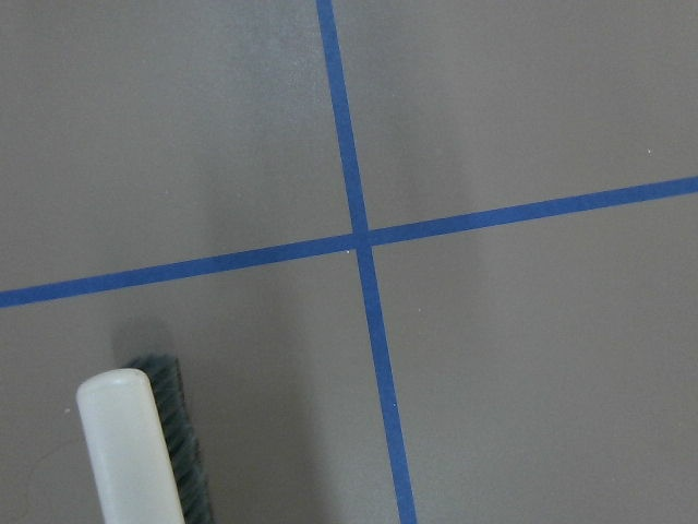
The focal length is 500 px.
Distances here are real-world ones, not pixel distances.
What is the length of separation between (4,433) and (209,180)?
20.2 cm

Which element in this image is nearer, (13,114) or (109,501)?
(109,501)

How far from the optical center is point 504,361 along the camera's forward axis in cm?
31.1

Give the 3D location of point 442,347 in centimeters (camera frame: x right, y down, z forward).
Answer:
(5.7, 5.4, 31.2)

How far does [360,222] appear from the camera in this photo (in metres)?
0.315

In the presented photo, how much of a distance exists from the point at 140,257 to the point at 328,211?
0.121 metres

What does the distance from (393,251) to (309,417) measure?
11.5cm

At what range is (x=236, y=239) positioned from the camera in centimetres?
31.5

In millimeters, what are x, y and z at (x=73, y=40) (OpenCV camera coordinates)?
(-177, -141, 322)

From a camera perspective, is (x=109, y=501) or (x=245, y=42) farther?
(x=245, y=42)

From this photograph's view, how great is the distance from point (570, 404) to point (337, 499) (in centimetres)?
15.4

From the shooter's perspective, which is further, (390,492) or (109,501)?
(390,492)

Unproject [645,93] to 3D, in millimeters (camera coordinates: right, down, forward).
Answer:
(186, -106, 318)

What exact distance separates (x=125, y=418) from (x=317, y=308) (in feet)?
0.397

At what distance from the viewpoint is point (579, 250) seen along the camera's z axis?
314 mm

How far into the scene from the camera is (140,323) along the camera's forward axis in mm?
314

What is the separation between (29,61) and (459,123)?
27.7 cm

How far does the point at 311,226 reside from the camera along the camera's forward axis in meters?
0.316

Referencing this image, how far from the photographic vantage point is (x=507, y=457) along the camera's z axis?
308mm

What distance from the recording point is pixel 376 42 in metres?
0.321

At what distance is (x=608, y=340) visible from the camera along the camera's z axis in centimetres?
31.1
